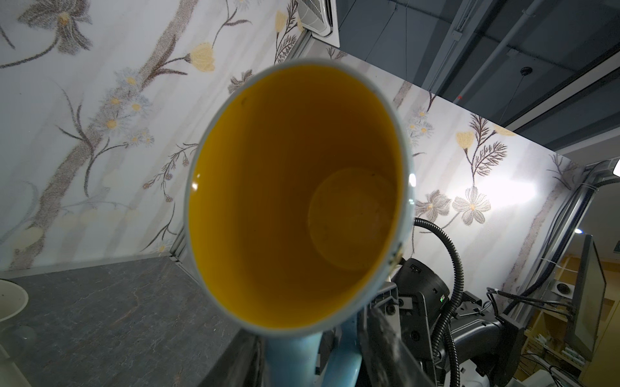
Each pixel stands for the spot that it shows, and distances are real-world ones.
**What is the Euclidean distance between the spot at (149, 36) and the spot at (83, 93)? Reply in plain English.**
I'd say 16.6 cm.

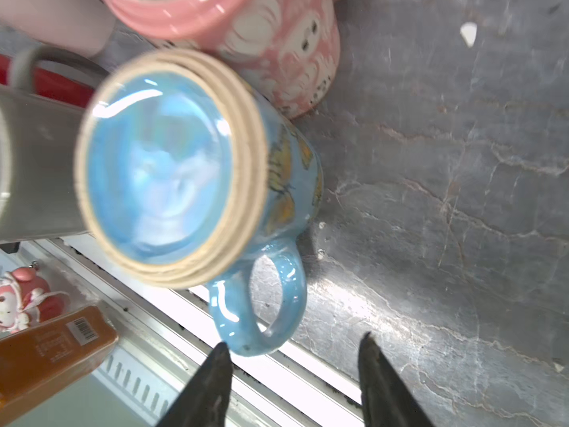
**What is the Euclidean distance between the spot at (430, 121) and the spot at (510, 177)? Reply in plain English.**
I'd say 5.6 cm.

